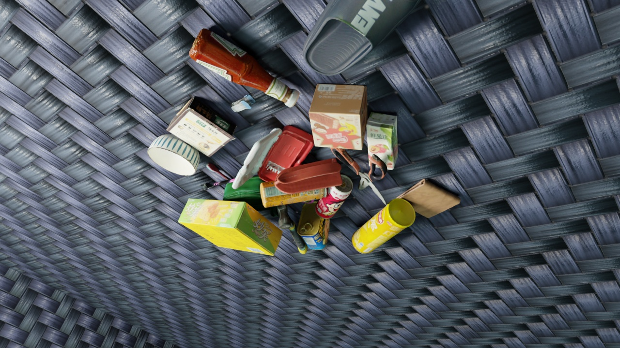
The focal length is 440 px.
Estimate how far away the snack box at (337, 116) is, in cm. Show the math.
Opposite edges: (337, 84), (337, 148)
Actual size: about 11.9 cm
Size in pixels = 148 - 84 = 64 px
Depth = focal length * actual size / size in pixels = 440 * 11.9 / 64 = 81.8 cm
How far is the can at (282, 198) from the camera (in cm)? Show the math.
Opposite edges: (260, 194), (326, 194)
Actual size: about 15.2 cm
Size in pixels = 326 - 260 = 66 px
Depth = focal length * actual size / size in pixels = 440 * 15.2 / 66 = 101.3 cm
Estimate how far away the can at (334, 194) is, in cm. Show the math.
Opposite edges: (350, 178), (320, 216)
Actual size: about 11.7 cm
Size in pixels = sqrt((350 - 320)^2 + (216 - 178)^2) = 48 px
Depth = focal length * actual size / size in pixels = 440 * 11.7 / 48 = 107.2 cm
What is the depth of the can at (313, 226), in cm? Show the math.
Opposite edges: (316, 201), (310, 249)
Actual size: about 12.5 cm
Size in pixels = sqrt((316 - 310)^2 + (249 - 201)^2) = 48 px
Depth = focal length * actual size / size in pixels = 440 * 12.5 / 48 = 114.6 cm
